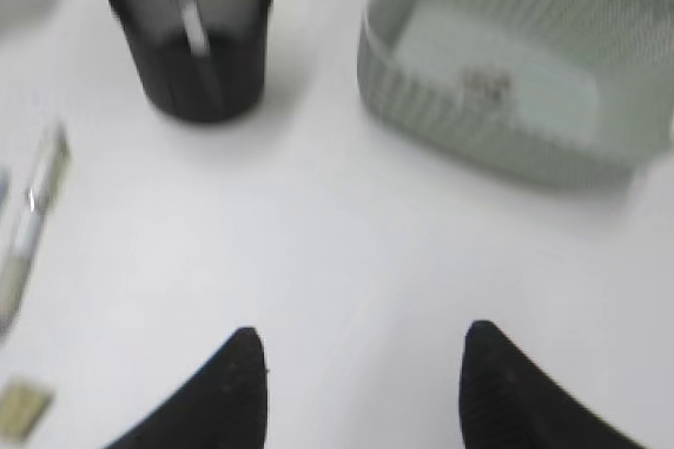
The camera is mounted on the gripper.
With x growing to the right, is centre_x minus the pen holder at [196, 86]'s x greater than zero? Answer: yes
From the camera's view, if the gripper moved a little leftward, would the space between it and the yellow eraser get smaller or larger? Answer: smaller
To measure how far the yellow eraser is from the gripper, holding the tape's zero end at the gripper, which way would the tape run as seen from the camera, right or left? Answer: left
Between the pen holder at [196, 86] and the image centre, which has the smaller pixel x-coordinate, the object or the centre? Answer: the object
